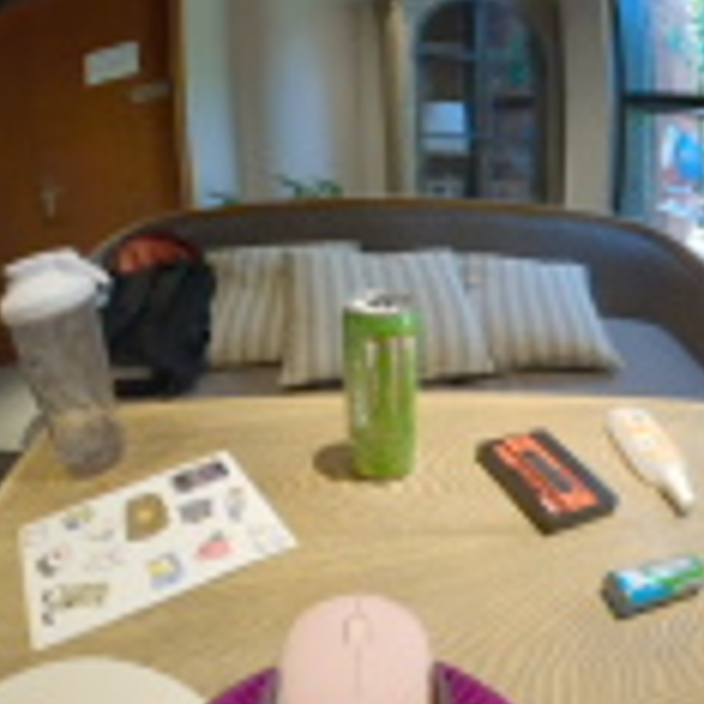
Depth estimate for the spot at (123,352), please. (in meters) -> 1.197
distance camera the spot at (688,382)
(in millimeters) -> 1065
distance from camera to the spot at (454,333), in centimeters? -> 115.9
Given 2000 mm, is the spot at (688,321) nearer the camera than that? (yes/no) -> Yes.
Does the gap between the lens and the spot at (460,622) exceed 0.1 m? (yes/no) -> Yes.
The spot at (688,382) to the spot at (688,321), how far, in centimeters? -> 25.1
